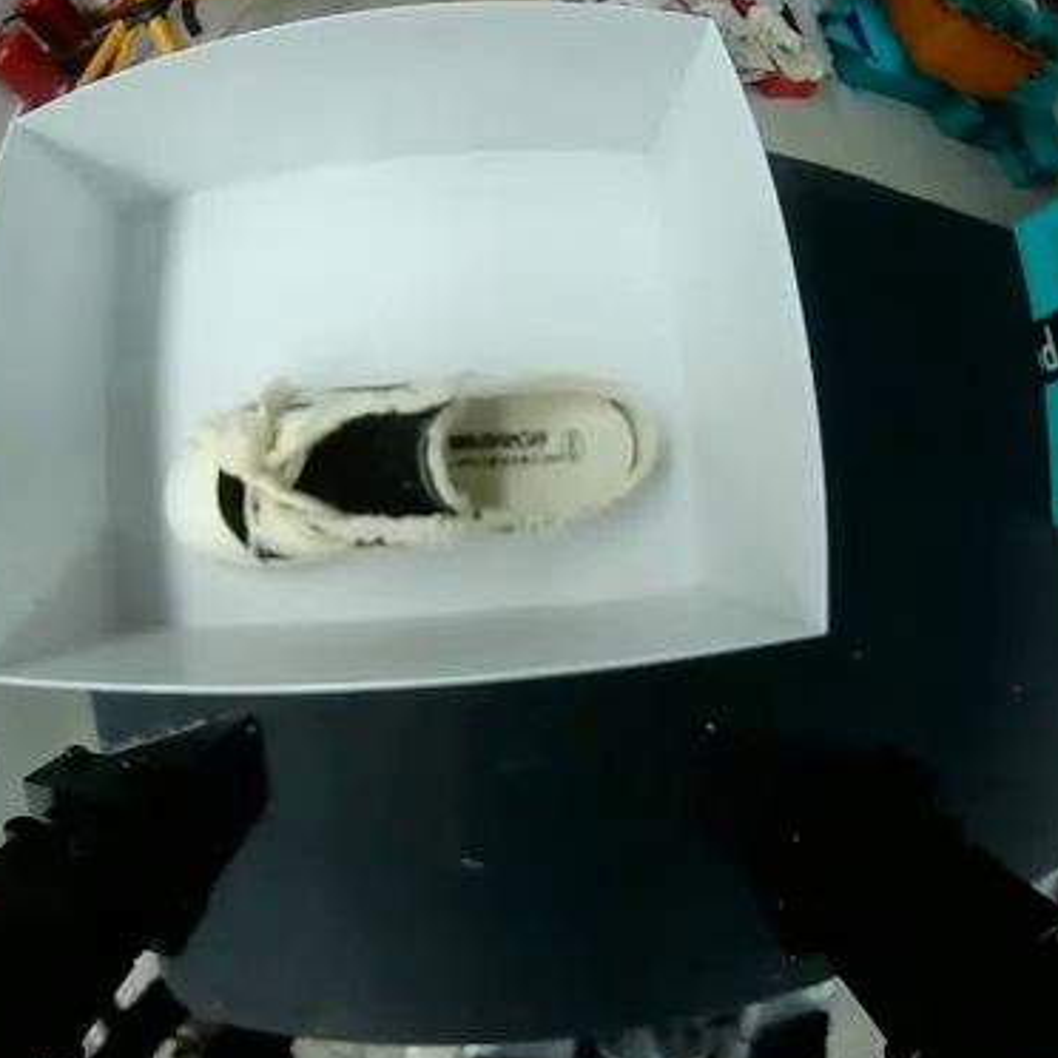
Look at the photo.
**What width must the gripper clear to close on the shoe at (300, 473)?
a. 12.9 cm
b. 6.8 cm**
b. 6.8 cm

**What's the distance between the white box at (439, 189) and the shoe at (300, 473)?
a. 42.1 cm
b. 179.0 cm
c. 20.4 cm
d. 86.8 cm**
c. 20.4 cm

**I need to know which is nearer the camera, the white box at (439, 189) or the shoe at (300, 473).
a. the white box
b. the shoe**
b. the shoe

